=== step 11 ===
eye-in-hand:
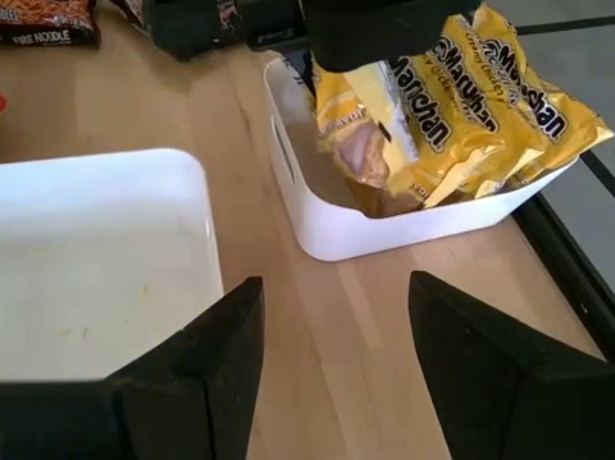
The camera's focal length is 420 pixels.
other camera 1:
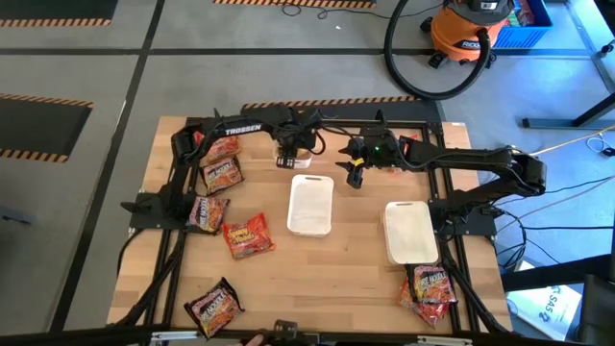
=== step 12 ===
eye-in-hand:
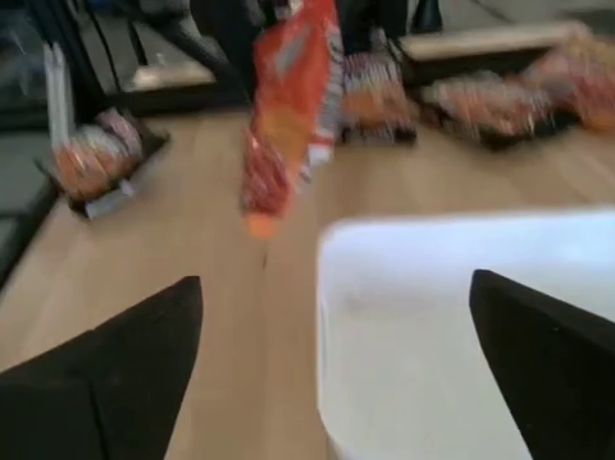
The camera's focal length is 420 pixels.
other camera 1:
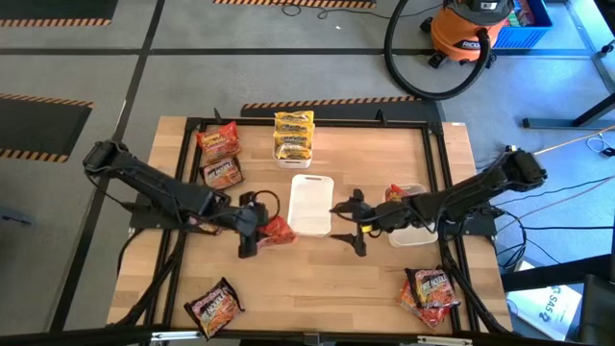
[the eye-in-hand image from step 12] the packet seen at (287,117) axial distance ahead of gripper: 127 mm
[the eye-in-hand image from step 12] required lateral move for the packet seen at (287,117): left
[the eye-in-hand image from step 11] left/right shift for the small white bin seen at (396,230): 61 mm right
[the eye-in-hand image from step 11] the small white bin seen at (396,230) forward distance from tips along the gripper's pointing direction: 169 mm
